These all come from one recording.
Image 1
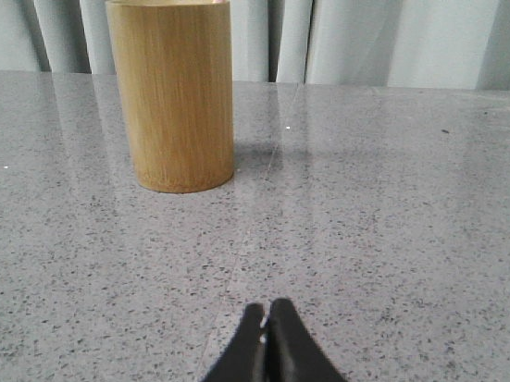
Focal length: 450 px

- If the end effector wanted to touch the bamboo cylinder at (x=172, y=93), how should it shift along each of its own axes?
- left: 7 centimeters, then up: 4 centimeters, then forward: 21 centimeters
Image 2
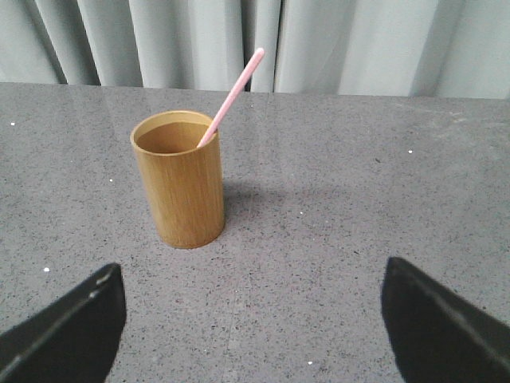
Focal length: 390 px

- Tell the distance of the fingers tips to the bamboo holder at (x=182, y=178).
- roughly 26 centimeters
